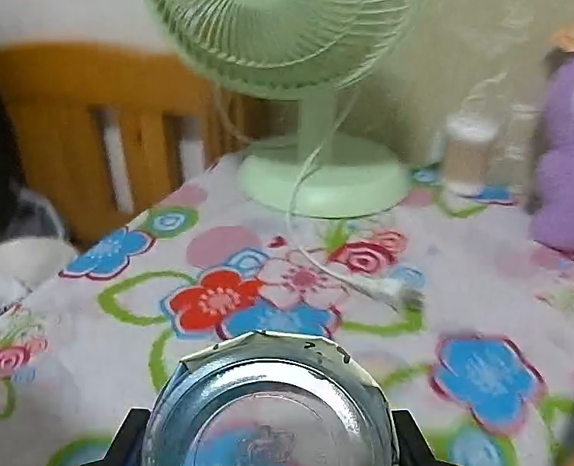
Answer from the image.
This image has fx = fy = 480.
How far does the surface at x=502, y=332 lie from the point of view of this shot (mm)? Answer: 301 millimeters
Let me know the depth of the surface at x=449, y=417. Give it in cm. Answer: 24.2 centimeters
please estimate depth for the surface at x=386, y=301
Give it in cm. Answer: 32.8 centimeters
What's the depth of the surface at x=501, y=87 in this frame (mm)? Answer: 449 millimeters
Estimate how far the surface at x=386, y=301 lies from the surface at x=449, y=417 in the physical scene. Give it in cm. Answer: 10.4 centimeters
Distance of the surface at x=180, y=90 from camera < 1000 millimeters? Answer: yep
